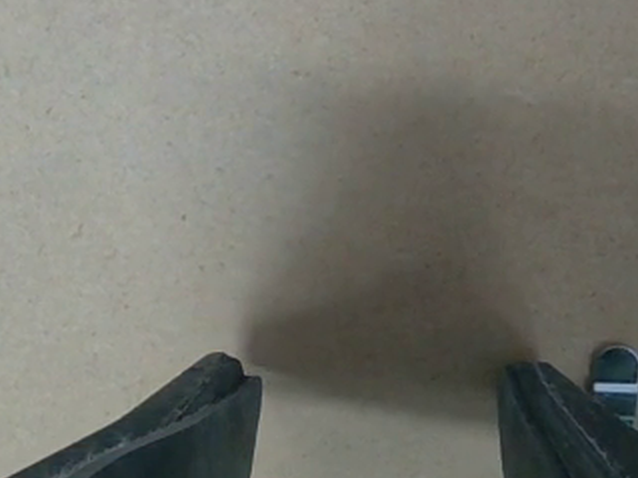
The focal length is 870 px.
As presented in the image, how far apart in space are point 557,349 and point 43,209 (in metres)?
0.09

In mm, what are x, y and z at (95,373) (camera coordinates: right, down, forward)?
(-42, 26, 169)

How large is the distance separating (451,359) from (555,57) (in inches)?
2.18

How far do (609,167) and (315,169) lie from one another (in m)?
0.05

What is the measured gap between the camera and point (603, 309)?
0.14 meters

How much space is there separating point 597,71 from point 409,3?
3.0 cm

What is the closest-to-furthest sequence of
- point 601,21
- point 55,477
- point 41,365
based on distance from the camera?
point 55,477, point 601,21, point 41,365

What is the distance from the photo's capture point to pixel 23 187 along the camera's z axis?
15.5 centimetres

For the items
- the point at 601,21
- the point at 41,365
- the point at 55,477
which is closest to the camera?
the point at 55,477

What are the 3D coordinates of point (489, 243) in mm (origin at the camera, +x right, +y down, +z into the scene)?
(28, 1, 141)

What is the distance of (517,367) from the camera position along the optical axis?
0.14 meters

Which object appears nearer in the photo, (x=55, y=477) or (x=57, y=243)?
(x=55, y=477)

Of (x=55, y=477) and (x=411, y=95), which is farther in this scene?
(x=411, y=95)

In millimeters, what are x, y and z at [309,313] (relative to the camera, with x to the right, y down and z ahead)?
(-1, 13, 153)

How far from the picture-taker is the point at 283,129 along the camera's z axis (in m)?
0.14

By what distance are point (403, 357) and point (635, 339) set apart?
0.04 m

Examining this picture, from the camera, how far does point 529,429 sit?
4.70 inches

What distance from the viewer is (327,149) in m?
0.14

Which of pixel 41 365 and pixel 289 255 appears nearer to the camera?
pixel 289 255

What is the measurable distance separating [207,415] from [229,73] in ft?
0.18

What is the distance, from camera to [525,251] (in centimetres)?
14.0

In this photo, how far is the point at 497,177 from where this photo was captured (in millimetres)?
136

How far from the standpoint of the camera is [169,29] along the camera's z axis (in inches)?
5.41
